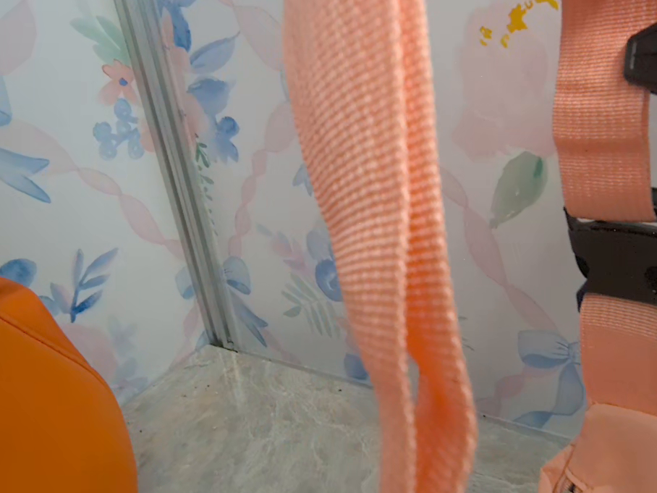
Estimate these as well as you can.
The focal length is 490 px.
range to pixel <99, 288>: 71.0 cm.
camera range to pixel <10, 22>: 60.2 cm.
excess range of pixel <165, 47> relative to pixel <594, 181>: 52.3 cm.
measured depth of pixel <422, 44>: 6.3 cm.
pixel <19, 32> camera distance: 61.1 cm.
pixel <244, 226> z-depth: 76.4 cm.
